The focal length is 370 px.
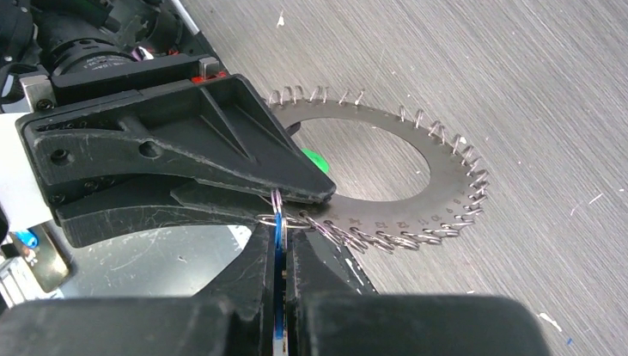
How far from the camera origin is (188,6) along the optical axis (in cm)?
53.4

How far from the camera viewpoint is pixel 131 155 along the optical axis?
0.147 m

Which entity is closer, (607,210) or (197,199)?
(197,199)

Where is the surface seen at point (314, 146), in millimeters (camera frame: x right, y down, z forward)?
(0, -42, 500)

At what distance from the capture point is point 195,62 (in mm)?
187

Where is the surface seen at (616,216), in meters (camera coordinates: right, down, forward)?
(0.331, 0.042, 0.425)

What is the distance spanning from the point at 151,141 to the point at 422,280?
41.2 cm

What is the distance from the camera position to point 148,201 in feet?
0.549

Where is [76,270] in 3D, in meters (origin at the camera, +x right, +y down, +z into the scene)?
(-0.403, 0.157, 0.598)

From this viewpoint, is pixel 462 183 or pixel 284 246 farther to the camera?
pixel 462 183

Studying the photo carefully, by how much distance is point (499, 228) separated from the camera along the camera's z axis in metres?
0.453

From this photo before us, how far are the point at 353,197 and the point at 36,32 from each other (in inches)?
14.73

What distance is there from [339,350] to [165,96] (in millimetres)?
156

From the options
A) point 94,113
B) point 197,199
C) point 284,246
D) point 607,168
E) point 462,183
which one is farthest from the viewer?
point 607,168

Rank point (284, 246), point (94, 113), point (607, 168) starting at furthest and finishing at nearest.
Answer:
point (607, 168), point (94, 113), point (284, 246)

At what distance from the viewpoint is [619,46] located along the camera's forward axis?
41.8cm

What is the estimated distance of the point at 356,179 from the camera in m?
0.489

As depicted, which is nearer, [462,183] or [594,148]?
[462,183]

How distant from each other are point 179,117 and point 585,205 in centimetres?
45.3

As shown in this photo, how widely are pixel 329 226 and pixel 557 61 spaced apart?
1.334ft

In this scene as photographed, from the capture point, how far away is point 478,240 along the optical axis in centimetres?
45.9

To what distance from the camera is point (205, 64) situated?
0.186 meters

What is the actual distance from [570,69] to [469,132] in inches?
4.82
